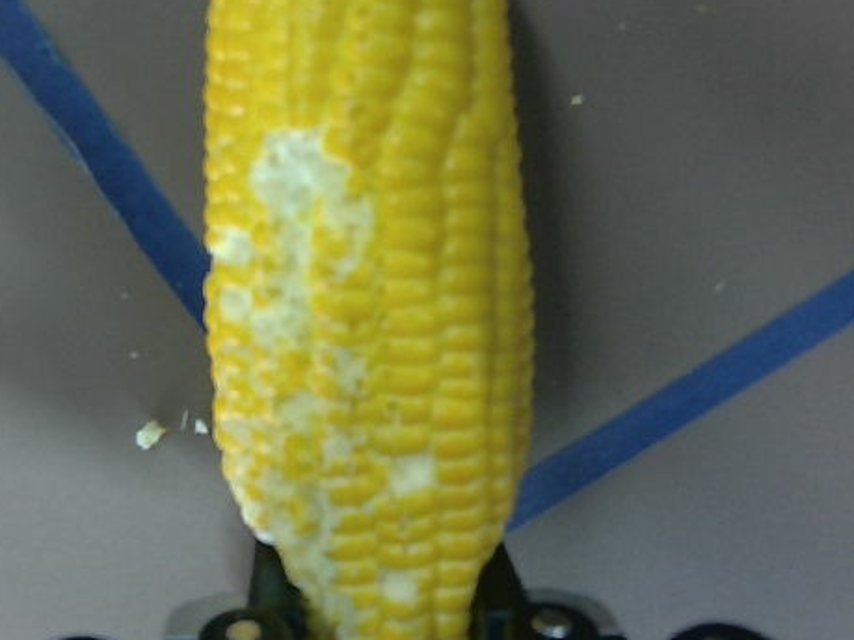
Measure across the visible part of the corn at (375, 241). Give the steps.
Physical size ≈ 4.5 cm
Opposite edges: (207, 241), (525, 241)
Size in pixels = 525 − 207 = 318 px
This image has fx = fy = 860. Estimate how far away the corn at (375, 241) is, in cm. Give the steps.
Depth = focal length × physical size ÷ size in pixels = 860 × 4.5 ÷ 318 = 12.2 cm
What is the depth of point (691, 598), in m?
0.176
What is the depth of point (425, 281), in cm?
11.4
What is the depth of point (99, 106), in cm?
15.2
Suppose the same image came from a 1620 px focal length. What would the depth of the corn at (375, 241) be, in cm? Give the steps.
Depth = focal length × physical size ÷ size in pixels = 1620 × 4.5 ÷ 318 = 22.9 cm
